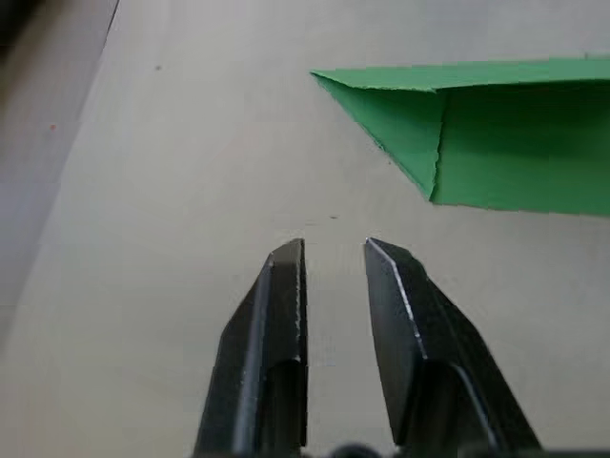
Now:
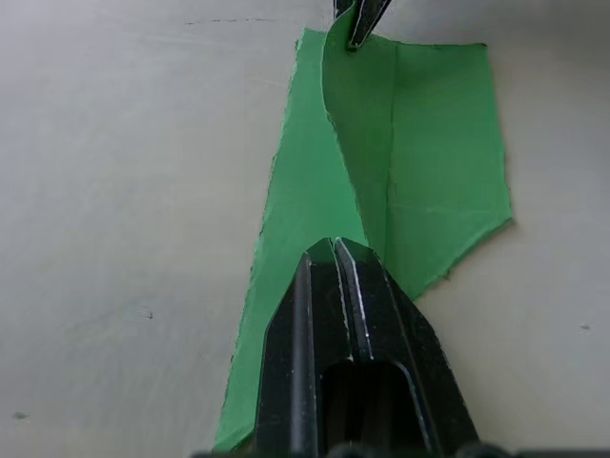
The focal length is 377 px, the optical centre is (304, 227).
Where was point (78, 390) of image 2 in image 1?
[360, 188]
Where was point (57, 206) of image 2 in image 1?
[313, 103]
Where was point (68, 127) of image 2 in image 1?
[302, 58]
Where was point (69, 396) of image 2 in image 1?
[356, 191]
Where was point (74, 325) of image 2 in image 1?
[347, 160]
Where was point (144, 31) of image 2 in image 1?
out of view
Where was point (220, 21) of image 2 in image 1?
out of view
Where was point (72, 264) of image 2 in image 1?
[335, 131]
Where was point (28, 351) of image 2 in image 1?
[326, 175]
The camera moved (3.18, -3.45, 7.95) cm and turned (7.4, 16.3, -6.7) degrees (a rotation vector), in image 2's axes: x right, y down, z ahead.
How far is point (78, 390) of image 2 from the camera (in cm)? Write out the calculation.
In image 1: (360, 188)
Lens distortion: small
Without the rotation = (360, 188) rotated by (-7.4, -16.3, 6.7) degrees = (253, 238)
Disparity in x = 253 - 78 = 175 px
Pixels from centre = 253 - 304 = -51 px
Depth = (focal length * move right - pixels from centre * move ahead) / disparity = (377 * 3.18 - (-51) * 7.95) / 175 = (1198.86 - (-405.45)) / 175 = 1604.31 / 175 = 9.2 cm
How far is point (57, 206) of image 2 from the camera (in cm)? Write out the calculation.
In image 1: (313, 103)
Lens distortion: small
Without the rotation = (313, 103) rotated by (-7.4, -16.3, 6.7) degrees = (217, 148)
Disparity in x = 217 - 57 = 160 px
Pixels from centre = 217 - 304 = -87 px
Depth = (focal length * move right - pixels from centre * move ahead) / disparity = (377 * 3.18 - (-87) * 7.95) / 160 = (1198.86 - (-691.65)) / 160 = 1890.51 / 160 = 11.8 cm
